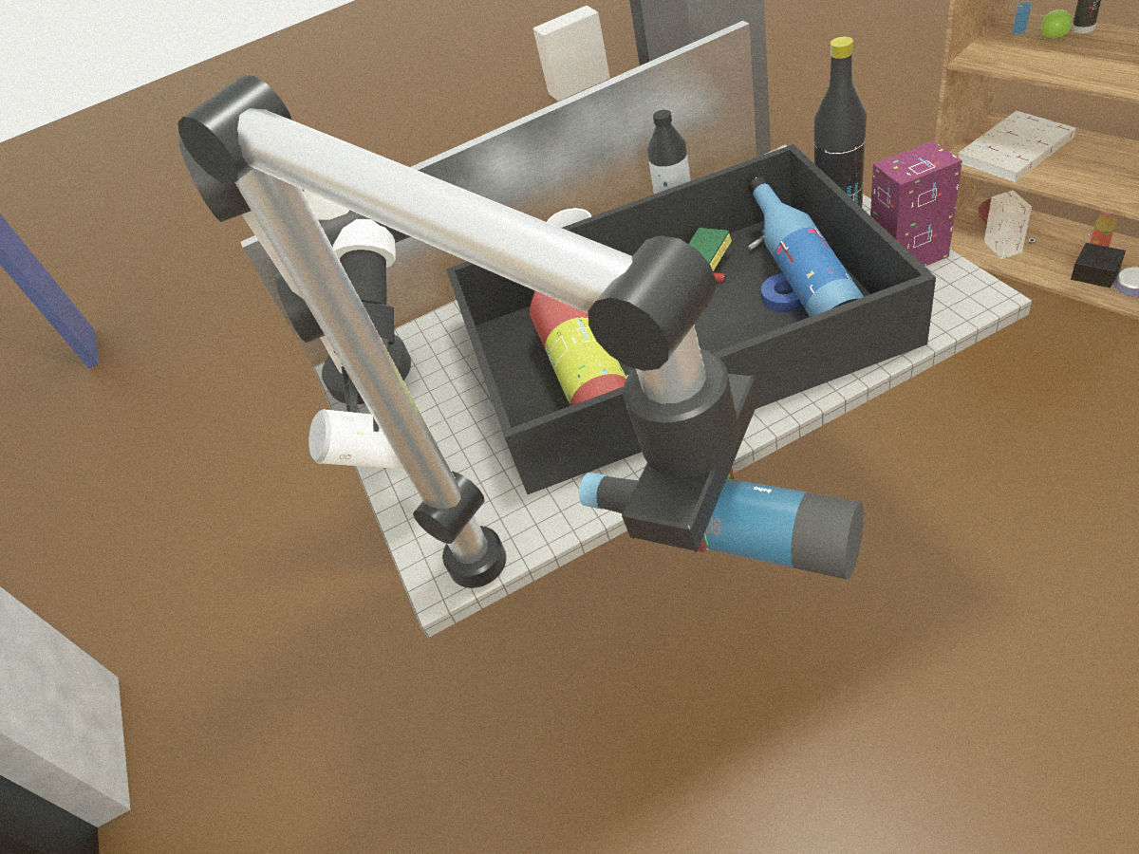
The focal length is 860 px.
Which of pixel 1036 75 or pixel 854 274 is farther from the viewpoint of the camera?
pixel 1036 75

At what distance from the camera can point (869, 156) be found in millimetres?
2872

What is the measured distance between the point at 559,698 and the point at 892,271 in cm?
110.1

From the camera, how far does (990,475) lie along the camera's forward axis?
1.950m

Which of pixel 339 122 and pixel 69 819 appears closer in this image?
pixel 69 819

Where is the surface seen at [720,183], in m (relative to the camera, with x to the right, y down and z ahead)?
(0.246, -0.395, 1.394)

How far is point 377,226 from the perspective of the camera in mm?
1119

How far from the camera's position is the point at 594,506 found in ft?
2.457

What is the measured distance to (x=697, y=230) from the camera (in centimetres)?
144.3

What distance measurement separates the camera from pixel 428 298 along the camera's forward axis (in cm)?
162.2

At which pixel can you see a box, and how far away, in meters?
(918, 199), 1.219 meters

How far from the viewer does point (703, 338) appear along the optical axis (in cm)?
130.7

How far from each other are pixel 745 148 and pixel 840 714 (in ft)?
3.724

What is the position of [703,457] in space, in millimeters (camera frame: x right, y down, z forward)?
(94, 22, 604)

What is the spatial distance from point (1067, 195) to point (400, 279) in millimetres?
1640

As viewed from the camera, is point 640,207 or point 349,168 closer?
point 349,168

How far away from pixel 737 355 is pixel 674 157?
19.02 inches

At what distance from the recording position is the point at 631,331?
531 mm
